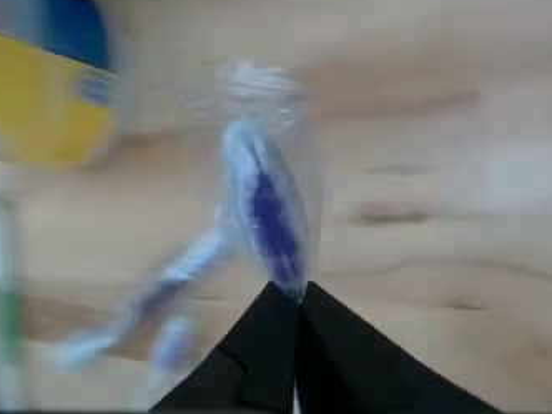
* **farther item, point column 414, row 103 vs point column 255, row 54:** Point column 255, row 54
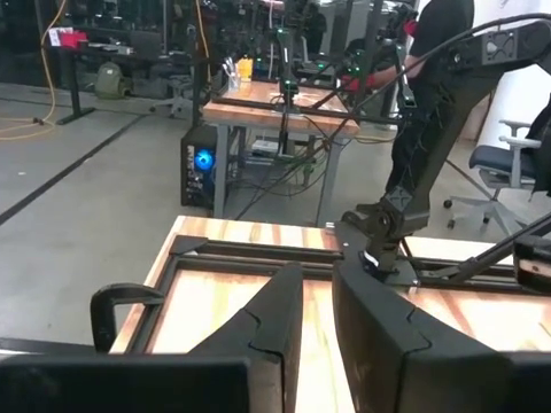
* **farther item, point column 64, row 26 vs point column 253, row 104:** Point column 64, row 26
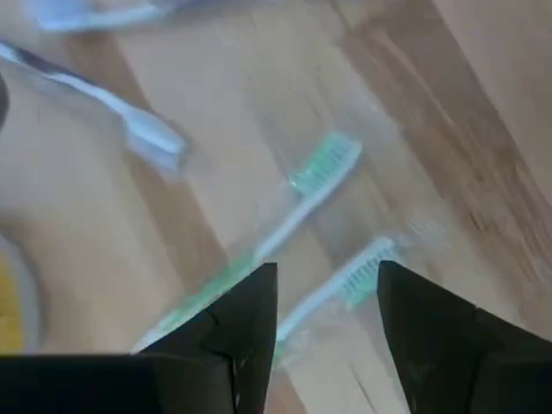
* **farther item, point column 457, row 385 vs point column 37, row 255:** Point column 37, row 255
